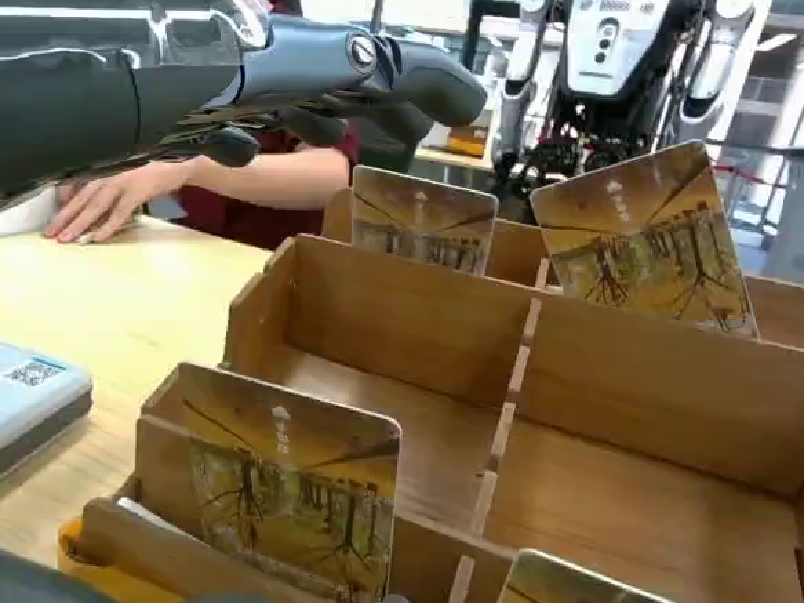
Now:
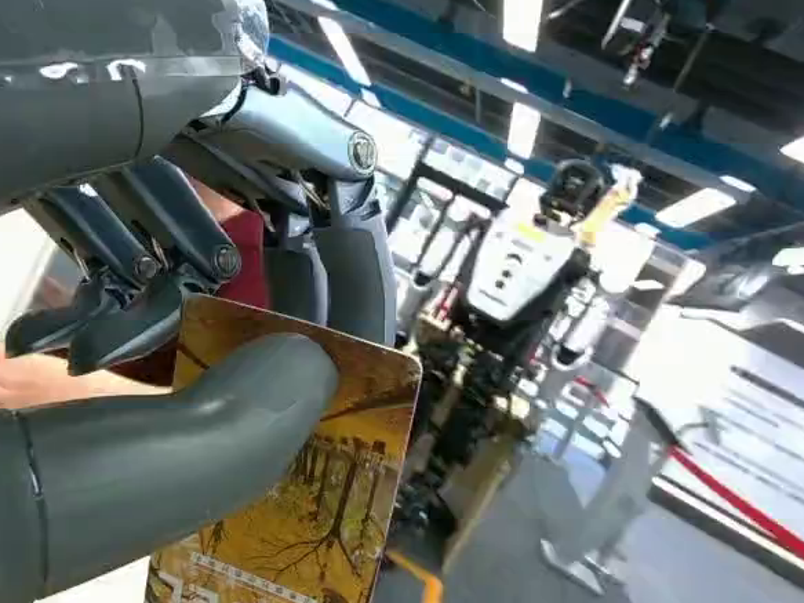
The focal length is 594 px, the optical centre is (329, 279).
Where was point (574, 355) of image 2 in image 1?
[705, 103]
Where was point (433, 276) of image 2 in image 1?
[525, 79]
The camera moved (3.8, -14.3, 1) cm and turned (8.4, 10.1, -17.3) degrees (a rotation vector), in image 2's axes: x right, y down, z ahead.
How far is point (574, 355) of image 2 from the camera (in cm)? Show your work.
Match in image 1: (705, 103)
Lens distortion: small
Corrected for the turn = (705, 103) rotated by (-8.4, -10.1, 17.3) degrees = (586, 296)
Shift in y = 296 - 355 = -59 px
Pixels from centre = 296 - 279 = 17 px
Depth = (focal length * move down - pixels from centre * move ahead) / shift = (594 * (-14.3) - 17 * 1) / (-59) = (-8494.2 - 17) / (-59) = -8511.2 / (-59) = 144.3 cm
